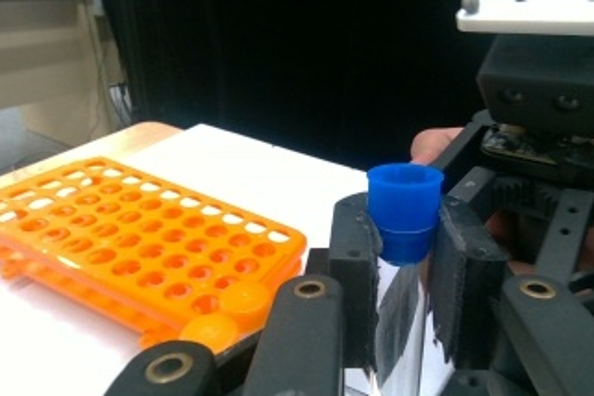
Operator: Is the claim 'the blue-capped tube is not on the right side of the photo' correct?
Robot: No
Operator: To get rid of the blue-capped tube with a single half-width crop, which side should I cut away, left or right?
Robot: Right
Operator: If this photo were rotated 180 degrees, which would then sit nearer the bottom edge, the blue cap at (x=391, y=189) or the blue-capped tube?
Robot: The blue cap
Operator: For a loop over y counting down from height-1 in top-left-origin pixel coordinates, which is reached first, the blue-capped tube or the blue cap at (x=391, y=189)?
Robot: The blue-capped tube
